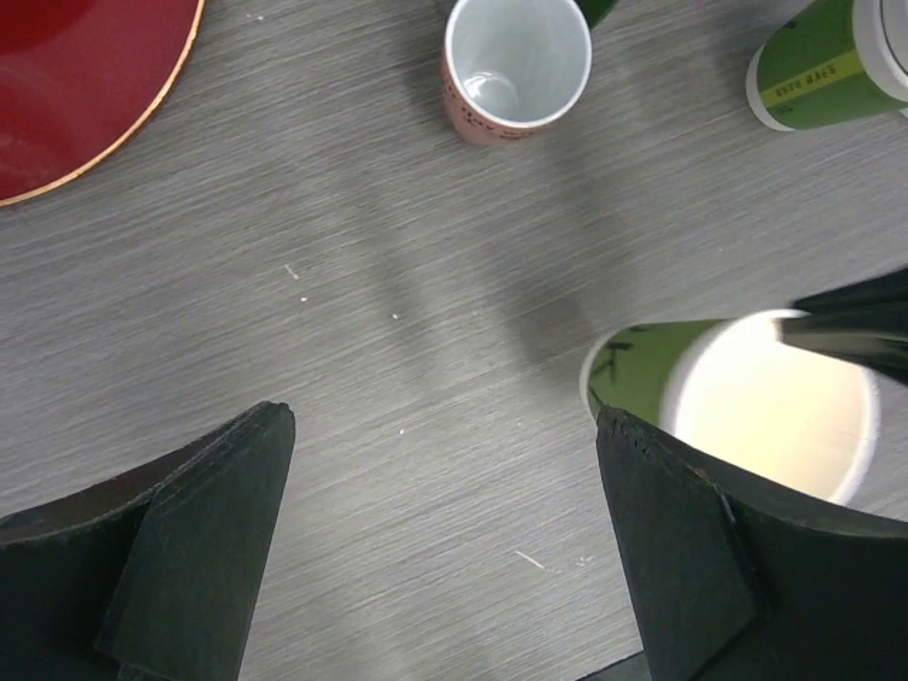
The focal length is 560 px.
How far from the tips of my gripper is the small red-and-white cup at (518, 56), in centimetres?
I estimate 24 cm.
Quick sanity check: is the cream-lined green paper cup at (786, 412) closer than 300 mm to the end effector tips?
yep
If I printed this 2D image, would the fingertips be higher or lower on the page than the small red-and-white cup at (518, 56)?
In the 2D image, the fingertips appear lower than the small red-and-white cup at (518, 56).
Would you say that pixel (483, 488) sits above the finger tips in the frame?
Nope.
